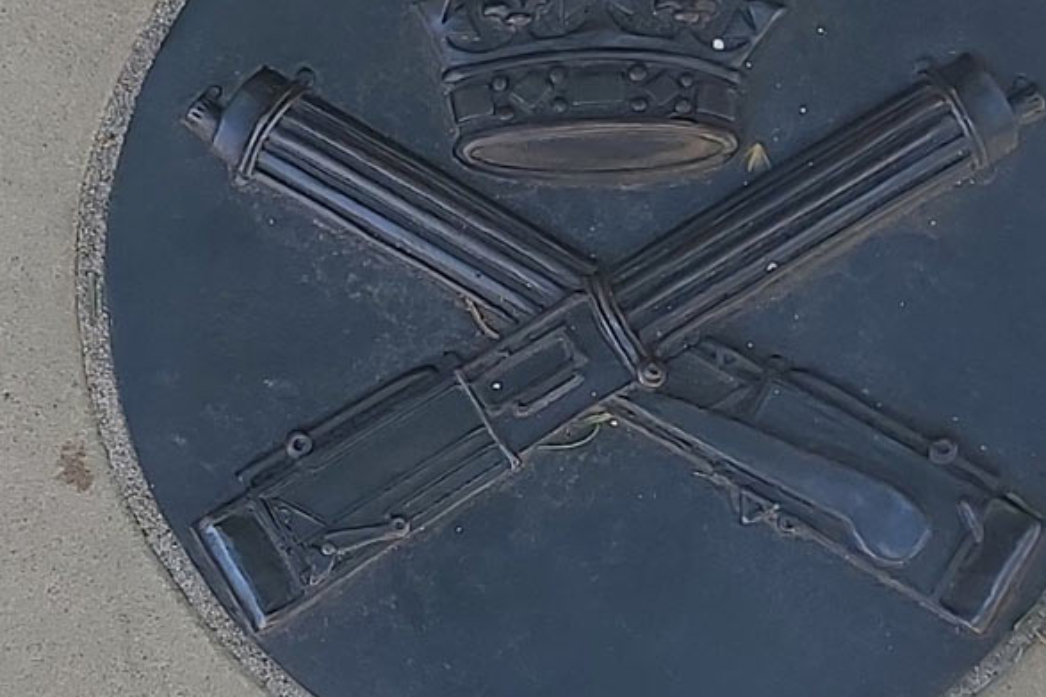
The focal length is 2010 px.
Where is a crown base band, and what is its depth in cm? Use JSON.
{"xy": [599, 152], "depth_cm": 86.2}
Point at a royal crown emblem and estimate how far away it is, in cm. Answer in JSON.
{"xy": [599, 8], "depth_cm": 85.5}
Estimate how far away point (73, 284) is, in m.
0.944
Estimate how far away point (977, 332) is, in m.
0.908
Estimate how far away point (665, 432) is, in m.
0.904
